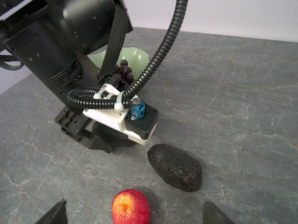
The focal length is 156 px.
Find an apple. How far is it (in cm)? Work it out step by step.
Pixel: (130, 211)
Opposite edges: (111, 214), (149, 210)
Size in the image = sqrt((149 - 111)^2 + (214 - 210)^2) = 38 px
True size ≈ 4.9 cm
Depth = focal length * true size / size in the image = 156 * 4.9 / 38 = 20.1 cm
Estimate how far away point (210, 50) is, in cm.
44.5
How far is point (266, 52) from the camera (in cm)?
38.8
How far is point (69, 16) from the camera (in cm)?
14.2
